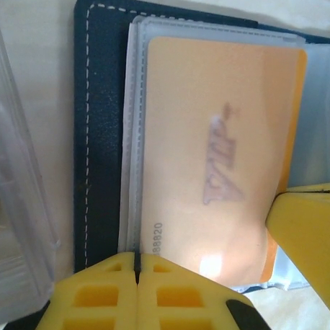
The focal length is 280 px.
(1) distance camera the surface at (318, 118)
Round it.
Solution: About 0.11 m
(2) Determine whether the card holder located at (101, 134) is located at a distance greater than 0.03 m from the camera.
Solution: Yes
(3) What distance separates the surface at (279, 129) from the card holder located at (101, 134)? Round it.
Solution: About 0.06 m
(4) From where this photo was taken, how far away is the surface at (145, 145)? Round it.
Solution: About 0.08 m
